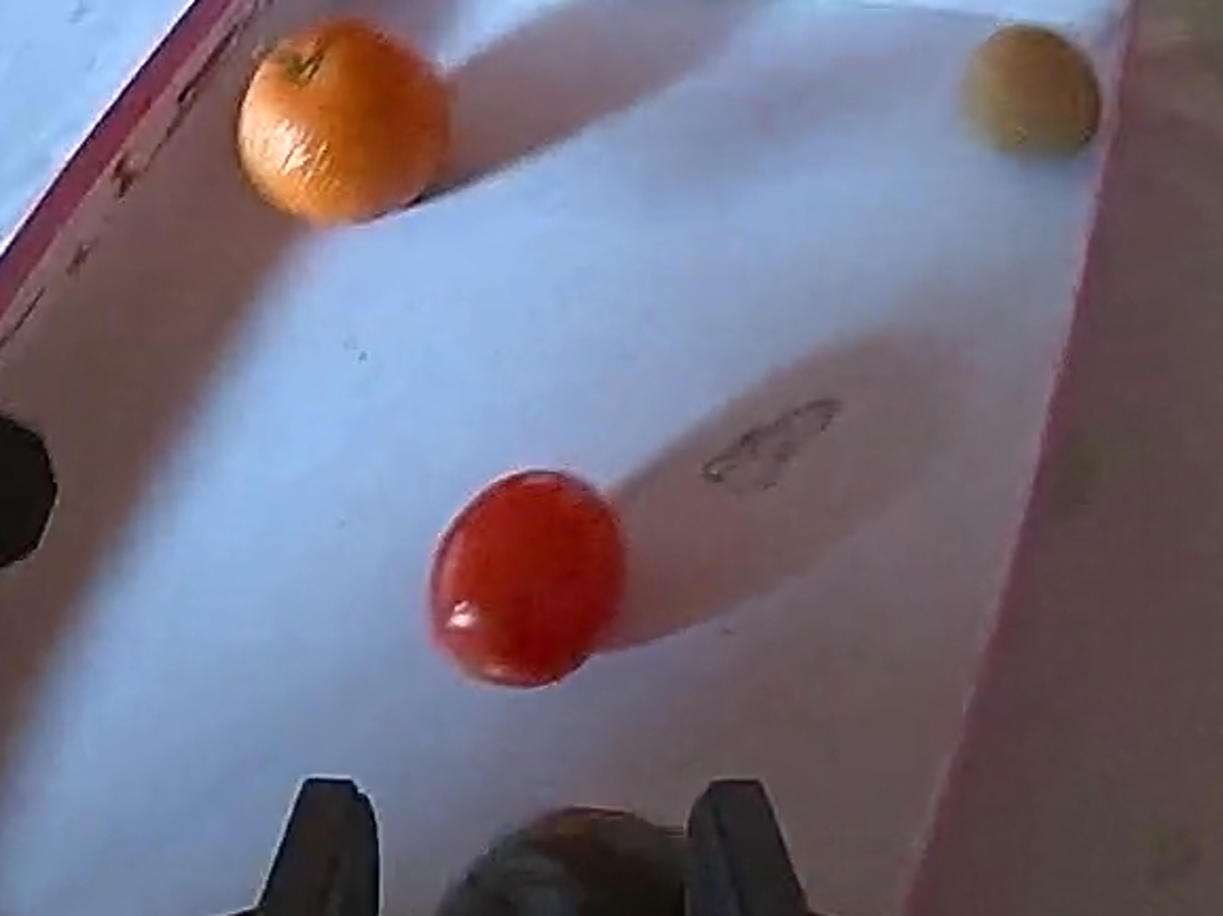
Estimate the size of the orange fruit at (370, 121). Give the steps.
Physical size ≈ 3.8 cm
Edges: (238, 121), (447, 121)
Size in pixels = 447 − 238 = 209 px
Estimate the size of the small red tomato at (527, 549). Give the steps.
Physical size ≈ 2.9 cm
Edges: (527, 472), (527, 686)
Size in pixels = 686 − 472 = 214 px
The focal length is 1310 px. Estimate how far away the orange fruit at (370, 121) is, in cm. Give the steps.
Depth = focal length × physical size ÷ size in pixels = 1310 × 3.8 ÷ 209 = 23.8 cm
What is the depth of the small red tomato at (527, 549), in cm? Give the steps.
Depth = focal length × physical size ÷ size in pixels = 1310 × 2.9 ÷ 214 = 17.8 cm
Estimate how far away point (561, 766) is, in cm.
18.1
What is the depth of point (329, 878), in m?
0.10
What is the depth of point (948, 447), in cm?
18.8
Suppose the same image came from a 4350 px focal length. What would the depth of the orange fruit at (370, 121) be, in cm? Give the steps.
Depth = focal length × physical size ÷ size in pixels = 4350 × 3.8 ÷ 209 = 79.1 cm
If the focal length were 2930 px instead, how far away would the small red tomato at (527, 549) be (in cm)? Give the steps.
Depth = focal length × physical size ÷ size in pixels = 2930 × 2.9 ÷ 214 = 39.7 cm
